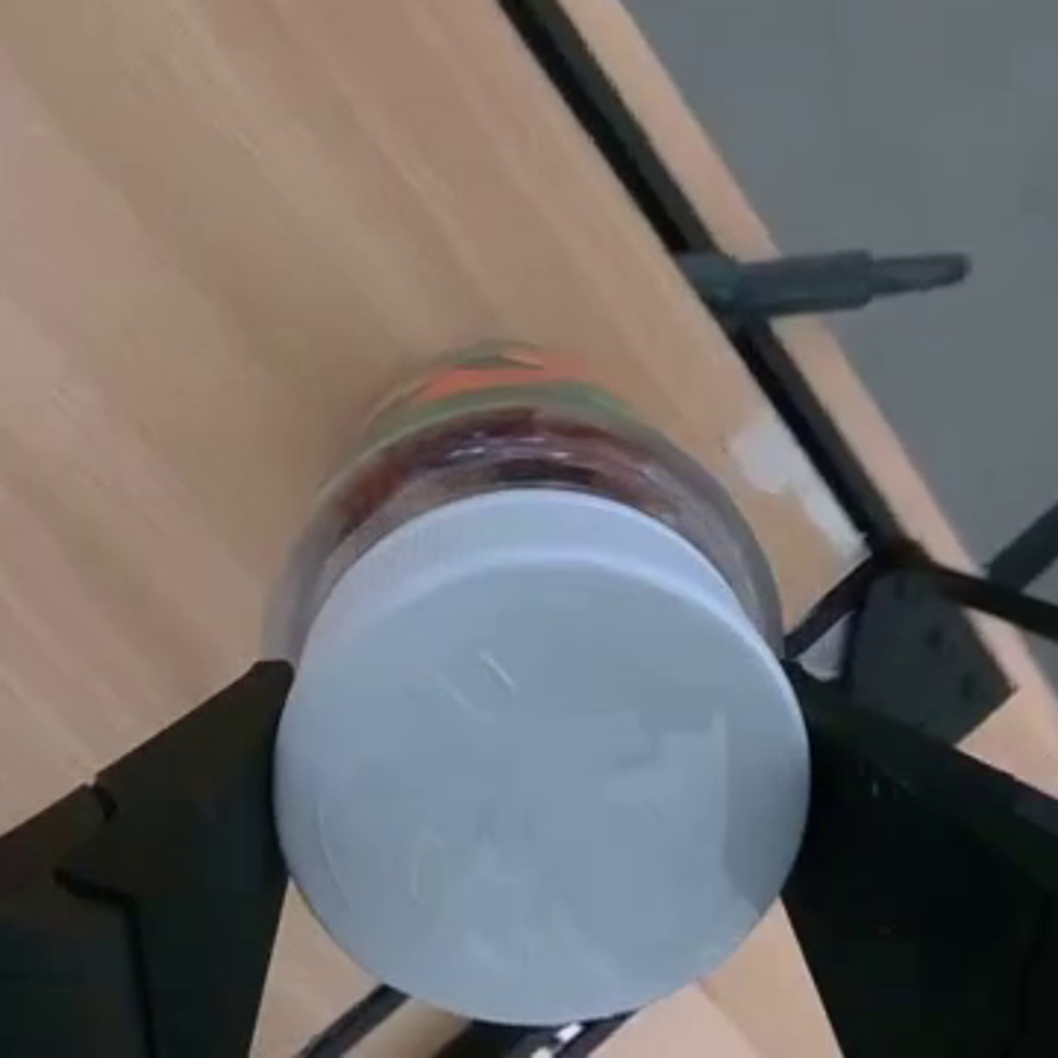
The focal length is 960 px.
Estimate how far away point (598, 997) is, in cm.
9.4
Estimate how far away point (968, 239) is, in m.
0.91
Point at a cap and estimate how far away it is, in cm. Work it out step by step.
Pixel: (545, 747)
Opposite edges: (277, 755), (806, 755)
Apparent span = 806 - 277 = 529 px
Actual span ≈ 4.8 cm
Depth = focal length × actual span / apparent span = 960 × 4.8 / 529 = 8.7 cm
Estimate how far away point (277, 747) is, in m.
0.09
